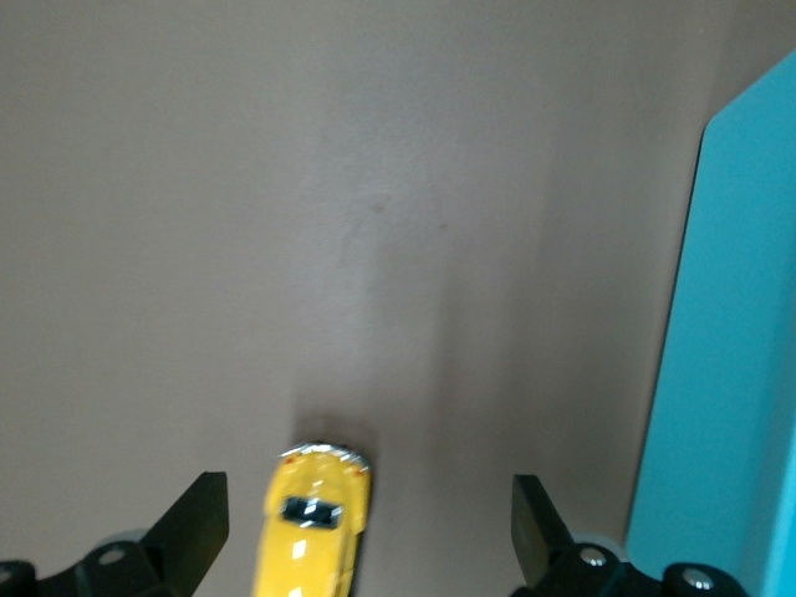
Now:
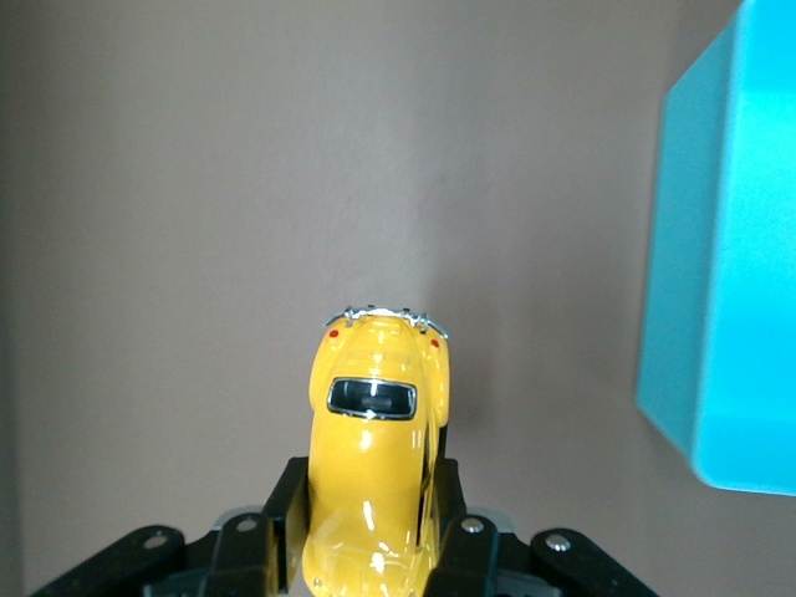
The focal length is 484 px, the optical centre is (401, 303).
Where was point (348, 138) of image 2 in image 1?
[252, 154]
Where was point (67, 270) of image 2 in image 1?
out of view
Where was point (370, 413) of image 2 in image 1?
moved
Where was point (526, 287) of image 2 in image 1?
[475, 385]
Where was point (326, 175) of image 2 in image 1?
[217, 202]
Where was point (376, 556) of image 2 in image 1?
out of view
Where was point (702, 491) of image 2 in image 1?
out of view
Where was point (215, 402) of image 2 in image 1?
[33, 497]
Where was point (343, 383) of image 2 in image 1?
moved
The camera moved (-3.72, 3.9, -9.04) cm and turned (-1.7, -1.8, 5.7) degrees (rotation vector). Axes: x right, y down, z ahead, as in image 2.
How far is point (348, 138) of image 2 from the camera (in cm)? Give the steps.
In image 1: (252, 154)
Lens distortion: small
Corrected for the turn = (252, 154) rotated by (1.7, 1.8, -5.7) degrees = (252, 155)
Disparity in x = 252 - 348 = -96 px
Pixels from centre = 252 - 401 = -149 px
Depth = (focal length * move right - pixels from centre * move ahead) / disparity = (484 * (-3.72) - (-149) * (-9.04)) / (-96) = (-1800.48 - 1346.96) / (-96) = -3147.44 / (-96) = 32.8 cm
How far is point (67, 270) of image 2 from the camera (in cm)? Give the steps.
In image 1: out of view, so can't triangulate
Depth by eye ~ 34.8 cm
